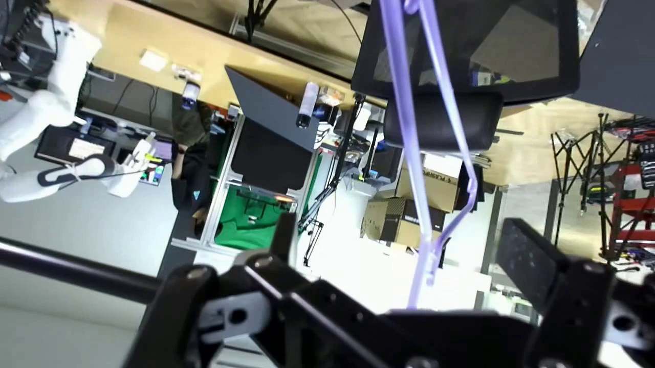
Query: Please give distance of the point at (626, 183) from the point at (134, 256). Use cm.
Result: 446.9 cm.
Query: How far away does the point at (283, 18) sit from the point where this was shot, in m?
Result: 2.423 m.
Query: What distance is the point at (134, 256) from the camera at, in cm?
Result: 390.2 cm.
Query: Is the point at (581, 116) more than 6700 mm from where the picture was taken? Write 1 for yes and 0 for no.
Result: 0
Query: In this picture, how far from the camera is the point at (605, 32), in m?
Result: 0.765 m.
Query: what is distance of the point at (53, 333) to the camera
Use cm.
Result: 364.0 cm.
